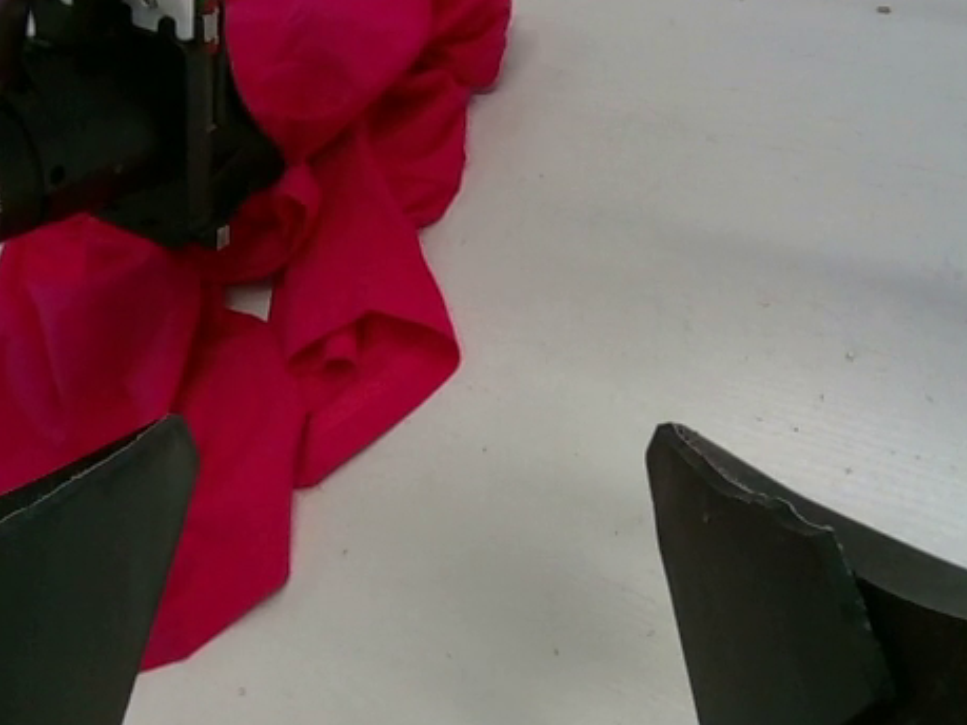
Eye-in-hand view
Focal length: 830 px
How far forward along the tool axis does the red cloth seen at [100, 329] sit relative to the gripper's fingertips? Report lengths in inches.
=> 6.8 in
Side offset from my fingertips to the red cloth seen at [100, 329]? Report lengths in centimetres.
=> left: 16.4 cm
